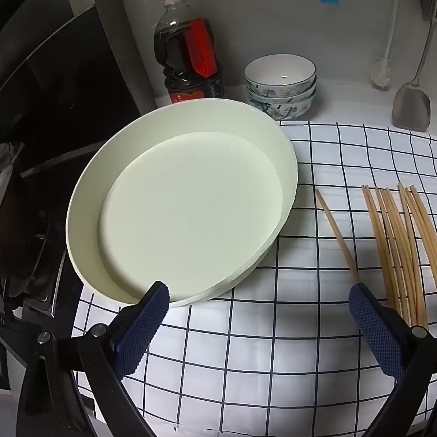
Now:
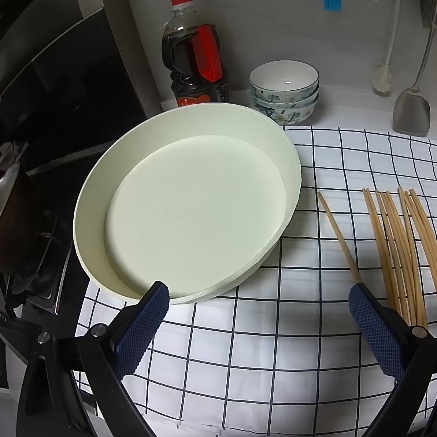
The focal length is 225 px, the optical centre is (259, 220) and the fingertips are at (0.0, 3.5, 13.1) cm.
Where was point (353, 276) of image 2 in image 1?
[352, 276]
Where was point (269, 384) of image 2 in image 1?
[266, 387]
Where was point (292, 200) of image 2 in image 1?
[289, 198]
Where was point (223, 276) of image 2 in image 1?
[220, 278]
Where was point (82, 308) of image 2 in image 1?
[77, 311]
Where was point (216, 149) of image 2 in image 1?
[210, 146]
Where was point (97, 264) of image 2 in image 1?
[91, 267]
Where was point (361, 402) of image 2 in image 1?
[361, 404]
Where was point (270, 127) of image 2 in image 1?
[266, 122]
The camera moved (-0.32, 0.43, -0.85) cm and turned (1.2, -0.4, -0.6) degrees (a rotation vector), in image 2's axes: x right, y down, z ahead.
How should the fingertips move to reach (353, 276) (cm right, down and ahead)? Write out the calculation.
Same point in image 1: (352, 276)
Lens distortion: too large to triangulate
Depth by eye ≈ 24.4 cm
Right of the camera ≈ 11.0 cm
Down from the camera ≈ 6.6 cm
Offset = (right, down, depth) − fingertips = (11.0, 6.6, 24.4) − (0.0, 3.5, 13.1) = (11.0, 3.1, 11.3) cm
If I closed now, would that point be between the fingertips? no
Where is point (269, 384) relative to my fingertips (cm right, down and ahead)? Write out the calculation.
Same point in image 1: (266, 387)
Lens distortion: too large to triangulate
Depth by eye ≈ 18.7 cm
Right of the camera ≈ 1.0 cm
Down from the camera ≈ 16.9 cm
Offset = (right, down, depth) − fingertips = (1.0, 16.9, 18.7) − (0.0, 3.5, 13.1) = (1.0, 13.4, 5.6) cm
If I closed now, would that point be between the fingertips? no
